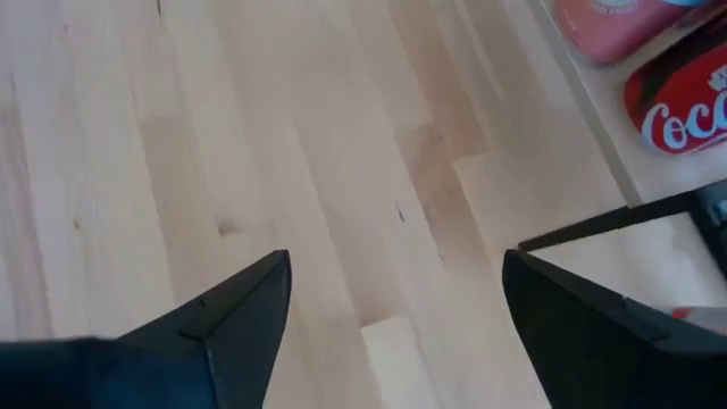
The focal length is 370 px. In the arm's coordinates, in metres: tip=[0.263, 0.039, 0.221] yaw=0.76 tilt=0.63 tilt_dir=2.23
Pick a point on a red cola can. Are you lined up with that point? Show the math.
Red cola can: pixel (682, 102)
Where the gripper would land if lowered vertically: (354, 292)
Gap right in the image ≈ 0.172 m
Gap up in the image ≈ 0.096 m
Image right, in the arm's axes = (cos(yaw), sin(yaw)) = (cos(0.76), sin(0.76)) = (0.725, 0.689)
Image up, in the arm's axes = (-sin(yaw), cos(yaw)) = (-0.689, 0.725)
Move = gap right × image right + gap up × image up = 0.172 × (0.725, 0.689) + 0.096 × (-0.689, 0.725) = (0.059, 0.188) m
New position = tip + move = (0.263, 0.039) + (0.059, 0.188) = (0.322, 0.227) m
Length of the move = √(0.059² + 0.188²) = 0.197 m
Lined up (within 0.02 m)? 0.197 ≥ 0.02, so no
